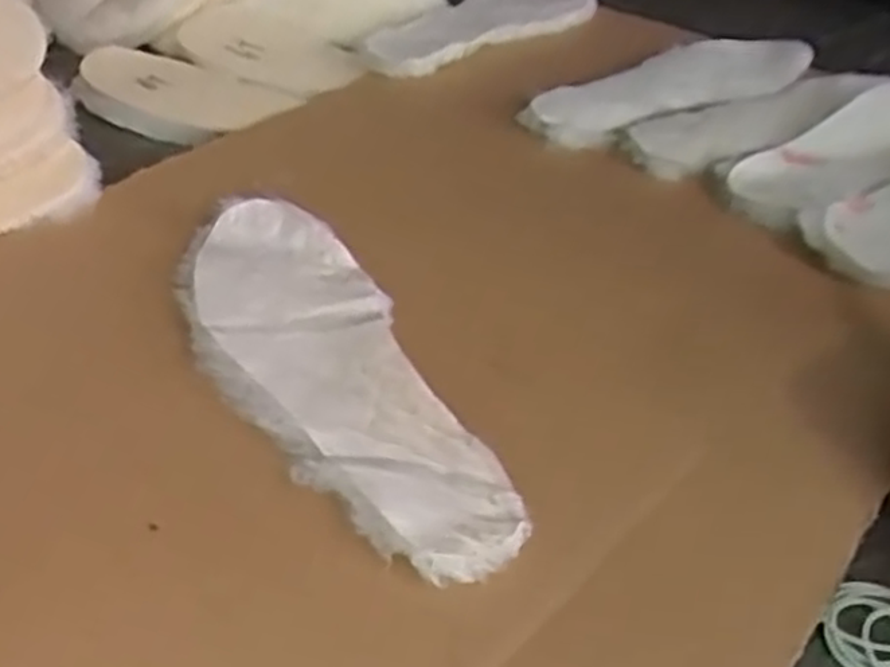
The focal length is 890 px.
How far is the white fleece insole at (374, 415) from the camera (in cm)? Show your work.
Edges: (206, 225), (494, 572)
True size ≈ 23.4 cm
Apparent size = √((494 - 206)² + (572 - 225)²) = 451 px
Distance from the camera = focal length · true size / apparent size = 890 · 23.4 / 451 = 46.2 cm
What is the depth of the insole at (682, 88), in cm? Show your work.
Edges: (529, 129), (806, 43)
True size ≈ 24.5 cm
Apparent size = √((806 - 529)² + (129 - 43)²) = 290 px
Distance from the camera = focal length · true size / apparent size = 890 · 24.5 / 290 = 75.2 cm
